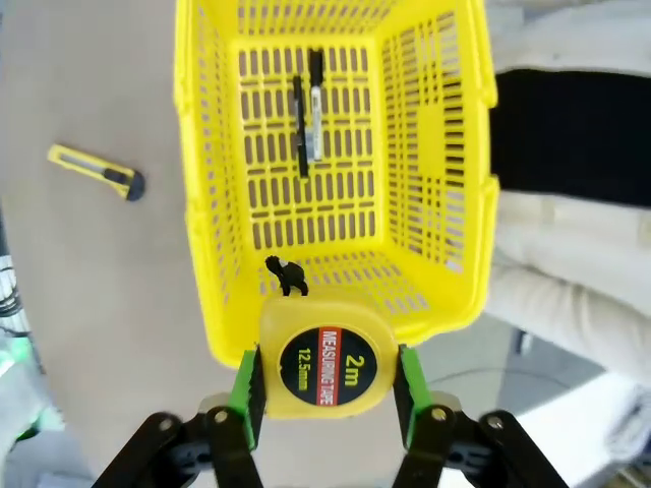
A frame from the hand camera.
Prompt: Do you know how wide the tape measure seen at column 329, row 346 is, in m? Use a full sentence.
Response: For the tape measure seen at column 329, row 346, the width is 0.049 metres.

